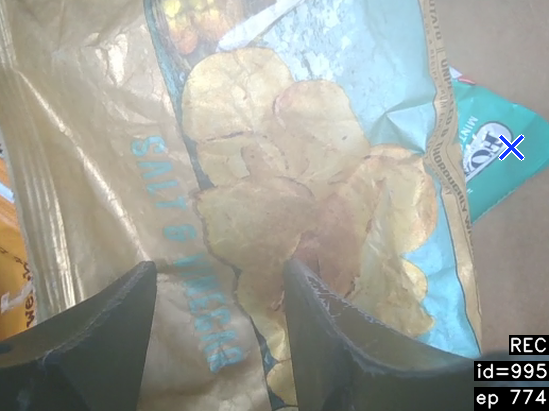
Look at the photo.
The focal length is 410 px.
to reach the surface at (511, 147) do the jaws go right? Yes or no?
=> yes
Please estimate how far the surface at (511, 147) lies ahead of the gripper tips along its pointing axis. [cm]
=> 6.4
